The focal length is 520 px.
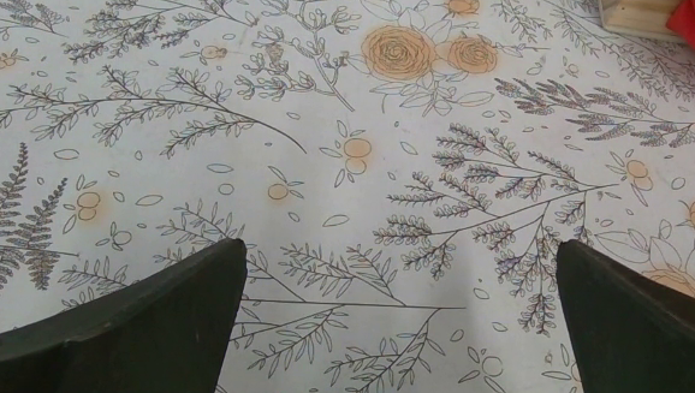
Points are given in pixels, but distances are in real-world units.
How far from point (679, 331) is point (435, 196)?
0.16 metres

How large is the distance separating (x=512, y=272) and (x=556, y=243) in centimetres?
2.6

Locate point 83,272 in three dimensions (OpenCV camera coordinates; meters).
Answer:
(-0.102, 0.030, 0.217)

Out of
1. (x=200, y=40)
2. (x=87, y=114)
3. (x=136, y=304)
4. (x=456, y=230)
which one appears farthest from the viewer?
(x=200, y=40)

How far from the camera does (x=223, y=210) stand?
9.04 inches

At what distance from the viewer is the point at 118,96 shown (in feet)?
0.84

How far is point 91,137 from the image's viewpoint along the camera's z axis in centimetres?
24.6

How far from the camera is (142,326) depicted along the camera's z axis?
97 millimetres

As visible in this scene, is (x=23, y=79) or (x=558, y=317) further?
(x=23, y=79)

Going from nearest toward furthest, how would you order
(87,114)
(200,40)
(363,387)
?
(363,387) < (87,114) < (200,40)

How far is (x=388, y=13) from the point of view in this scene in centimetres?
28.8

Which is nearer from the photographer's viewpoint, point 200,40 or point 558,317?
point 558,317

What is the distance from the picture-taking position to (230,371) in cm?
19.9

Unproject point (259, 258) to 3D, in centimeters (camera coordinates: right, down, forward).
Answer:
(-3.5, 2.5, 21.9)

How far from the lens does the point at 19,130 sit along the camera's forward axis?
24.8cm

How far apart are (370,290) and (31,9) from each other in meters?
0.23

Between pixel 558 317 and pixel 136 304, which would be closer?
pixel 136 304

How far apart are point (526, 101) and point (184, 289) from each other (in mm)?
206

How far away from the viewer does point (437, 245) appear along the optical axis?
0.22m

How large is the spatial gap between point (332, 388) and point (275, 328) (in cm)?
3.2

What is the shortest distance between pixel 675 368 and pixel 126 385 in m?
0.09

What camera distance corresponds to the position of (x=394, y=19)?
0.28 m

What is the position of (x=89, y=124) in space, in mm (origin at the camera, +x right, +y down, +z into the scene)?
(-116, -33, 250)
